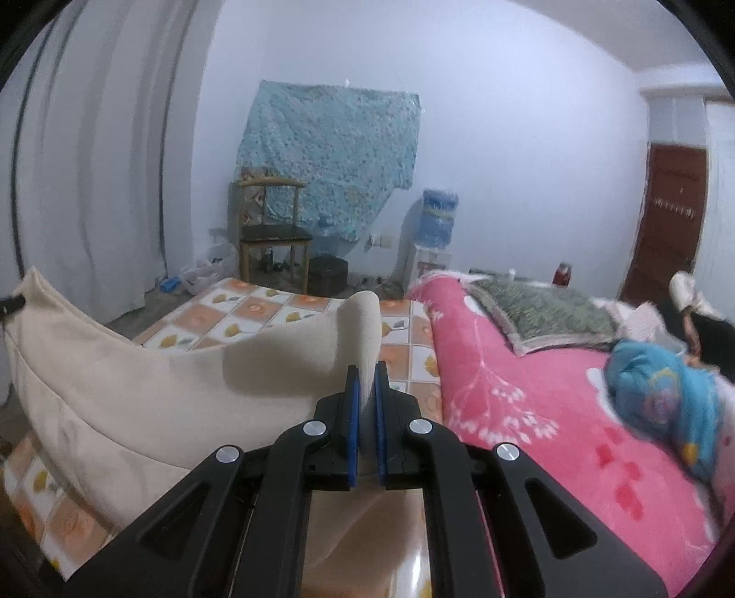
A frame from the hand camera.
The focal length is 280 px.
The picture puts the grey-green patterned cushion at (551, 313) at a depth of 0.60 m.
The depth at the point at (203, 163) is 1.53 m.
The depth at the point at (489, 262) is 2.06 m.
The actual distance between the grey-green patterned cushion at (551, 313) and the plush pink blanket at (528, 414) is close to 0.35 m.
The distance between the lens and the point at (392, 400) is 0.10 m.
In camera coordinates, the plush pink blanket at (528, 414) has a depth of 0.37 m.
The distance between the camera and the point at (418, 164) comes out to 1.85 m.
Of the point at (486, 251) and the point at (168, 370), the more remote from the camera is the point at (486, 251).
